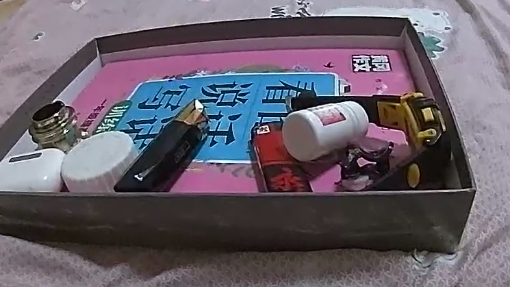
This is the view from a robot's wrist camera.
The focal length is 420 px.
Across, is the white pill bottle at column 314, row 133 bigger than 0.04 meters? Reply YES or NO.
NO.
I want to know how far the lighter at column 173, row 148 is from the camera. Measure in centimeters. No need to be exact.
23 centimeters.
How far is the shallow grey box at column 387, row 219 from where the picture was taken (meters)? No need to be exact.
0.18 meters.
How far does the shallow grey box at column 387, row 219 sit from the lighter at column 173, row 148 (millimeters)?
124 millimeters.
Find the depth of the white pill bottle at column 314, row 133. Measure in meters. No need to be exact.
0.21 meters.
